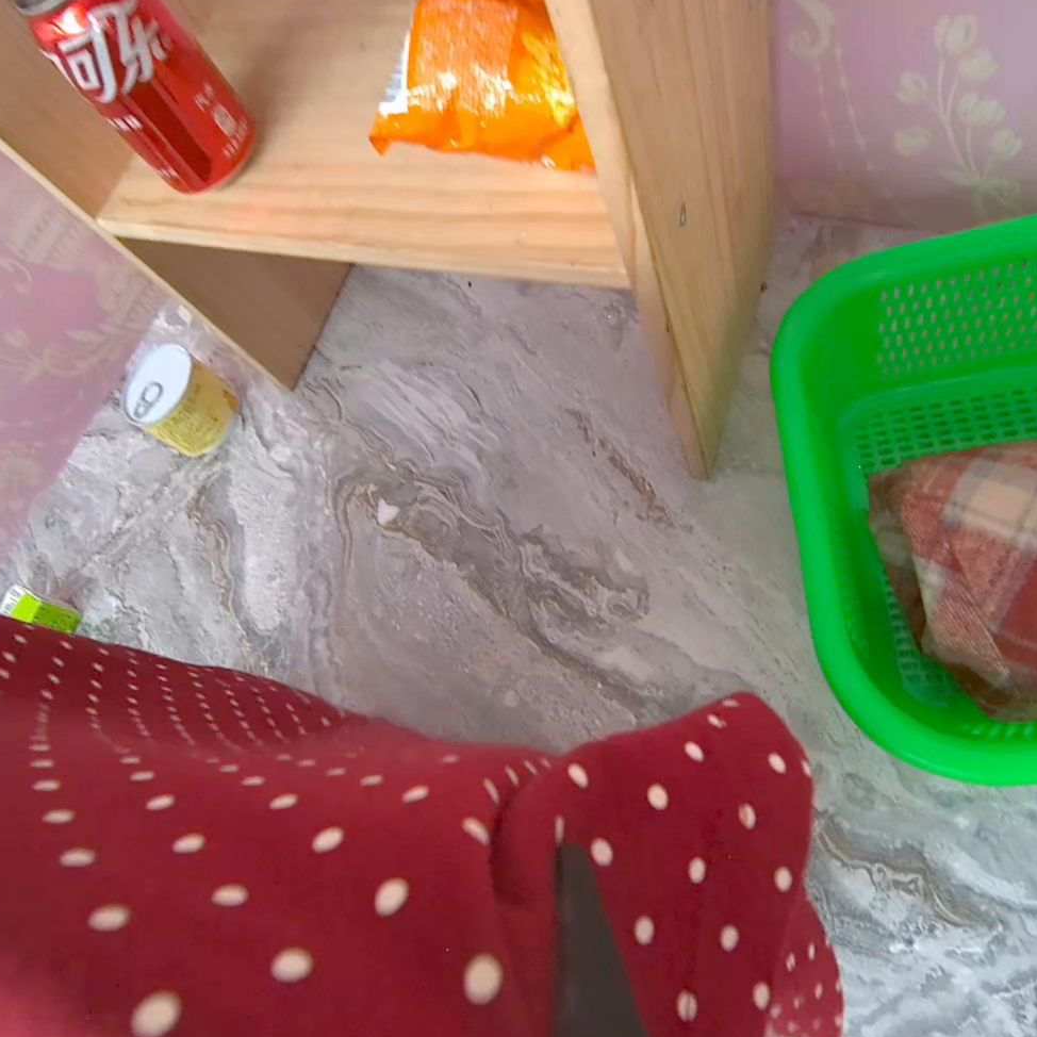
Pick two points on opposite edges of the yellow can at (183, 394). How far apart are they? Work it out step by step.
Real span: about 7.1 cm
Opposite edges: (155, 437), (204, 365)
Span in the image = sqrt((204 - 155)^2 + (437 - 365)^2) = 87 px
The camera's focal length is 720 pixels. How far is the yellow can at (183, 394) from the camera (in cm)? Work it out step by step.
Depth = focal length * real span / span in the image = 720 * 7.1 / 87 = 58.8 cm
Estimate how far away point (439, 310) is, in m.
0.641
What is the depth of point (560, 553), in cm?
51.4
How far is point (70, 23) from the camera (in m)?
0.350
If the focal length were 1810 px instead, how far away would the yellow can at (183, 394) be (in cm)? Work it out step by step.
Depth = focal length * real span / span in the image = 1810 * 7.1 / 87 = 147.7 cm
